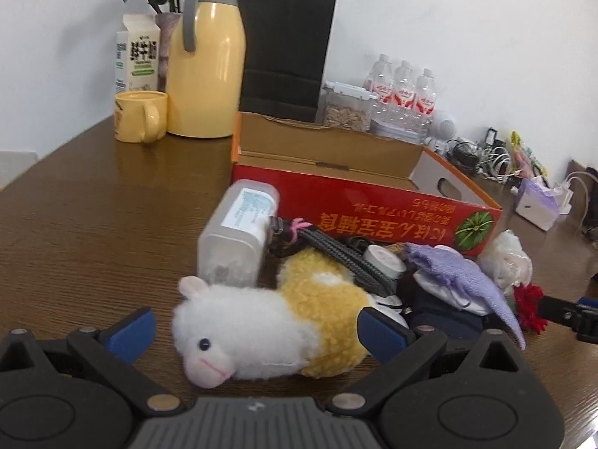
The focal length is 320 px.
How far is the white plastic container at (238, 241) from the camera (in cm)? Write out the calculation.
True size ~ 4.1 cm
Opposite edges: (206, 224), (266, 241)
Size in the image = sqrt((266 - 206)**2 + (241 - 224)**2) = 62 px
Depth = focal length * true size / size in the image = 320 * 4.1 / 62 = 21.2 cm
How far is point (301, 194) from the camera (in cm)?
28.5
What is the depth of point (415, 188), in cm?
49.9
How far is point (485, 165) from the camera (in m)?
0.723
